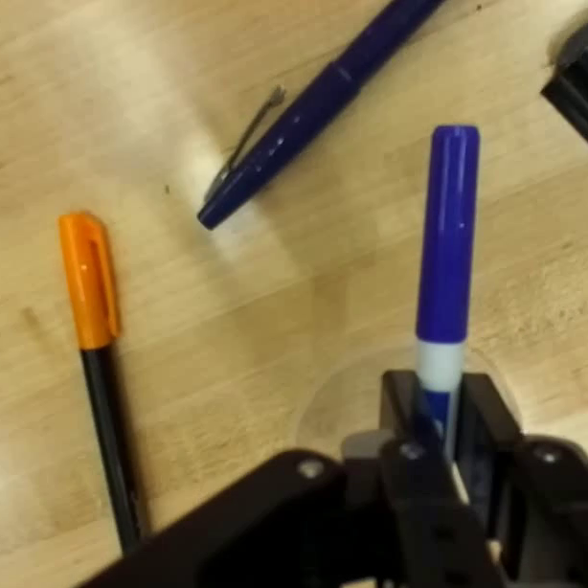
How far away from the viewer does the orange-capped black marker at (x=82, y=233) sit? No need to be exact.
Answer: 0.21 m
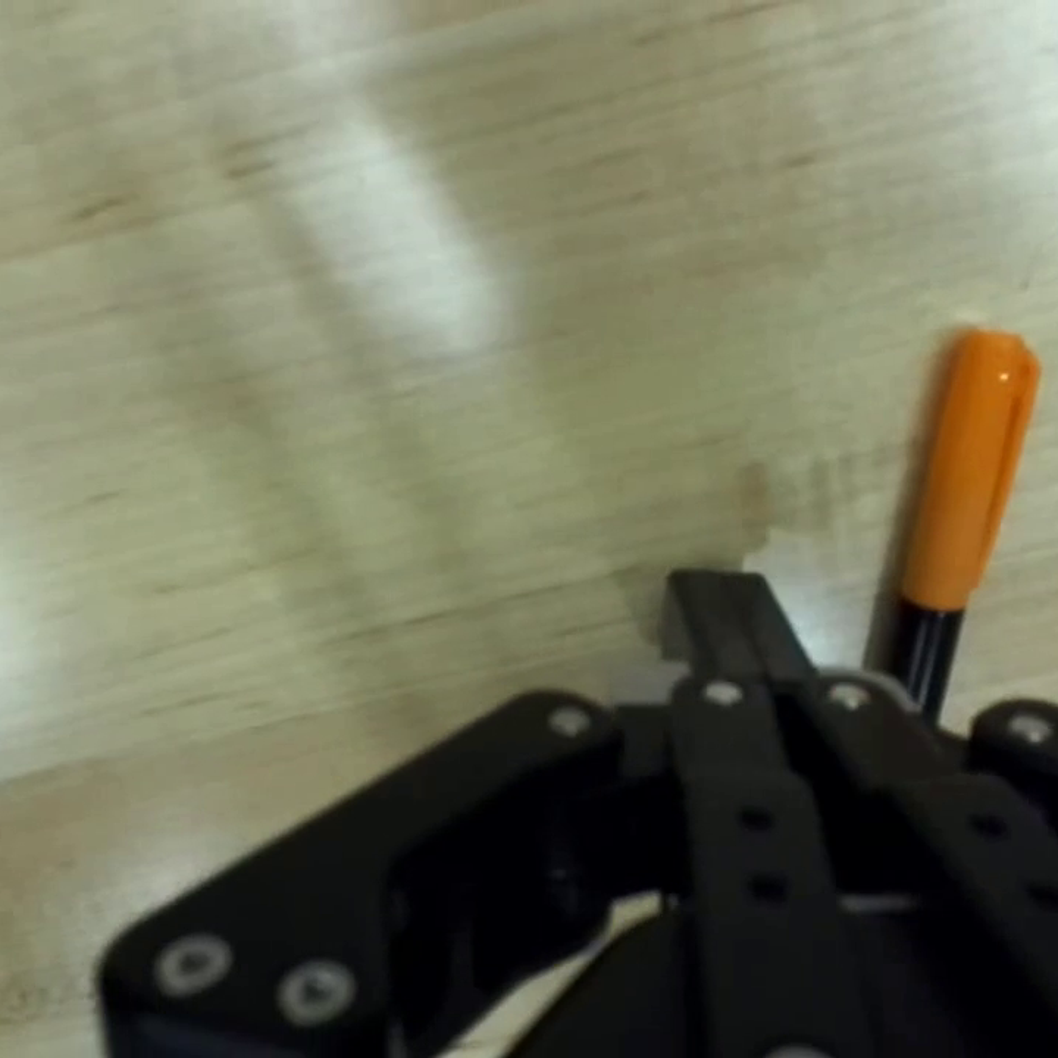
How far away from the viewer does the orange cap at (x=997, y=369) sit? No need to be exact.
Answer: 0.15 m
